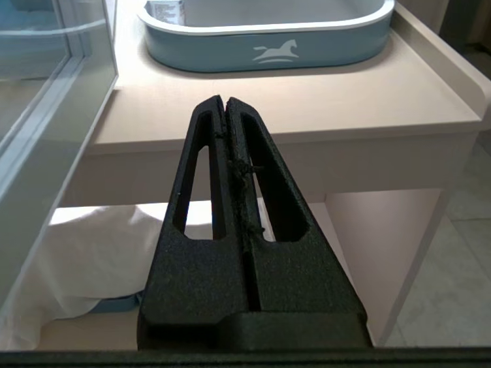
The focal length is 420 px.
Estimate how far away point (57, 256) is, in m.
0.72
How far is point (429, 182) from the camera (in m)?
0.50
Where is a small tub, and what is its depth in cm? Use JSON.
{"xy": [288, 8], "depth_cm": 69.5}
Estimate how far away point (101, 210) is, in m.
0.69
